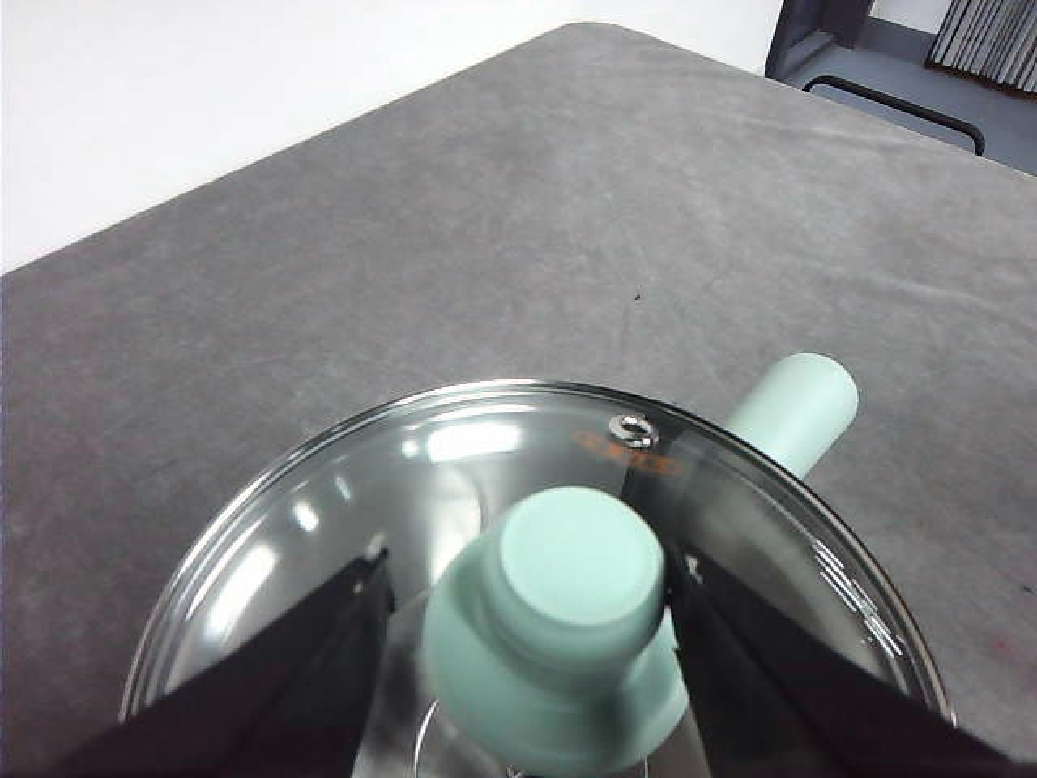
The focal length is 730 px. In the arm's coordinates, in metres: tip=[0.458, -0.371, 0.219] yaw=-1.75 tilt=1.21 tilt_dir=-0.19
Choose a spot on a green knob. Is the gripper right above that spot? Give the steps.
Green knob: at (561, 624)
Spot straight below the gripper: (536, 566)
Error right in the image ≈ 0.003 m
Error up in the image ≈ -0.014 m
Image right, in the arm's axes = (cos(yaw), sin(yaw)) = (cos(-1.75), sin(-1.75)) = (-0.178, -0.984)
Image up, in the arm's axes = (-sin(yaw), cos(yaw)) = (0.984, -0.178)
Move = error right · image right + error up · image up = 0.003 · (-0.178, -0.984) + (-0.014) · (0.984, -0.178) = (-0.014, 0.000) m
Target = tip + move = (0.458, -0.371) + (-0.014, 0.000) = (0.444, -0.371) m
Distance to move = √((-0.014)² + 0.000²) = 0.014 m
Lined up (within 0.02 m)? 0.014 < 0.02, so yes
